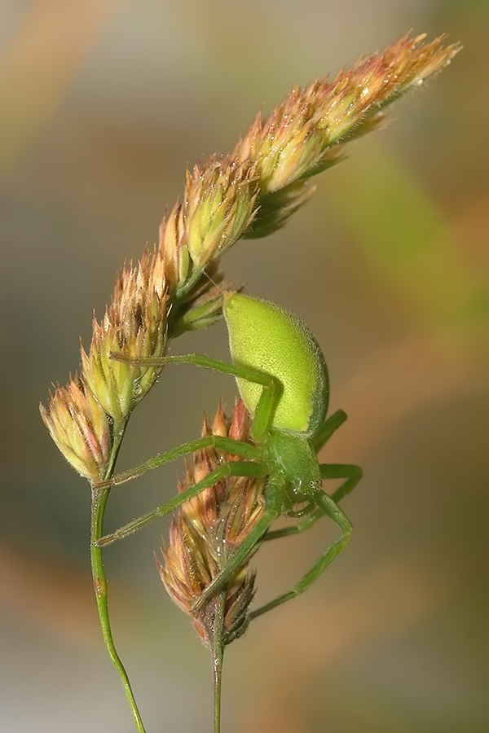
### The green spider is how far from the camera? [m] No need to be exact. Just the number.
0.05

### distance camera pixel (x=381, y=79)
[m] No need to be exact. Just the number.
0.05

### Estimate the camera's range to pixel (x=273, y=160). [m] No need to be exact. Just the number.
0.05

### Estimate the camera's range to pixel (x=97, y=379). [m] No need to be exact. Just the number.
0.05

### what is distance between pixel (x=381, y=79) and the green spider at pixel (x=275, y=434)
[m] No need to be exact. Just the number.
0.02

